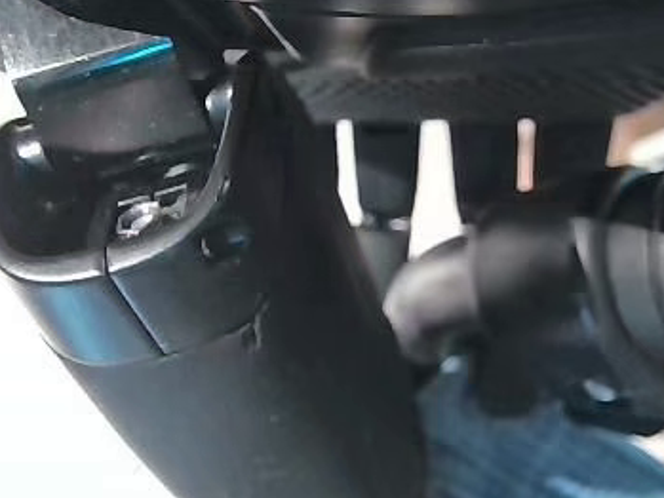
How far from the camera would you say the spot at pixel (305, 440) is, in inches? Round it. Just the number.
3
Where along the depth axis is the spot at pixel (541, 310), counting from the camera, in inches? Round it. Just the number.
3
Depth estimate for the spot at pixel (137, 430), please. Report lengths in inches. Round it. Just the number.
3
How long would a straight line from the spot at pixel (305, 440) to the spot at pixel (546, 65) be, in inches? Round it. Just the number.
2
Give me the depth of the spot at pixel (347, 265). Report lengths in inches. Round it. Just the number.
3
